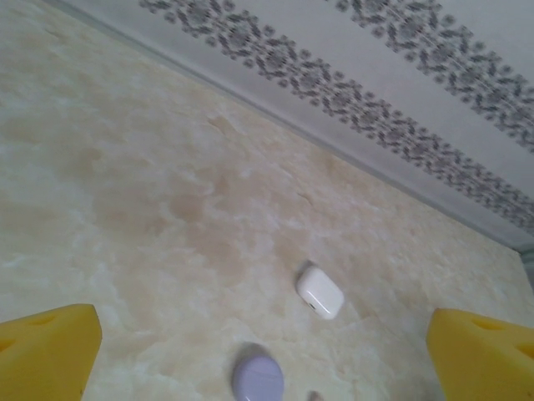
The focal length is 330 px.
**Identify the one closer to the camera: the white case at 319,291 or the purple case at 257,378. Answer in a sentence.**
The purple case is the nearer one.

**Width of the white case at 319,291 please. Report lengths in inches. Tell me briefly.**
About 2.3 inches across.

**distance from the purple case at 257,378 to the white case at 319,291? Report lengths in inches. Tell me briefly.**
Just about 4.8 inches.

